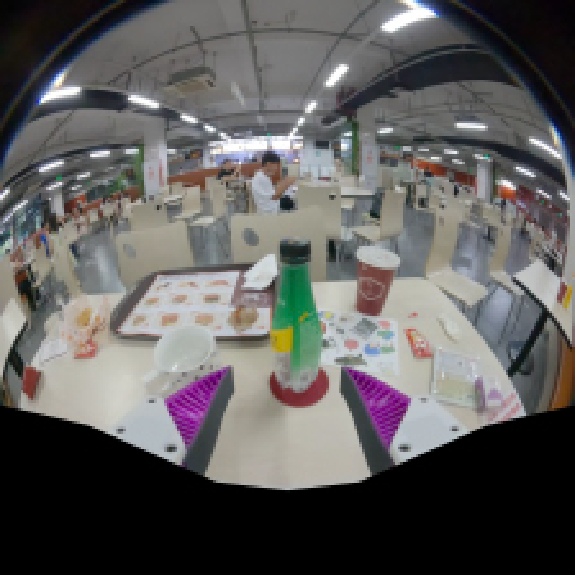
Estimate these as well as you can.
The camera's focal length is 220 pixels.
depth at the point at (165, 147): 199.0 in
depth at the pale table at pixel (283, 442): 9.0 in
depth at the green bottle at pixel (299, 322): 8.4 in
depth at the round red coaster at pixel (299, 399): 11.1 in
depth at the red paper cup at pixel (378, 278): 15.0 in
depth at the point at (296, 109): 214.7 in
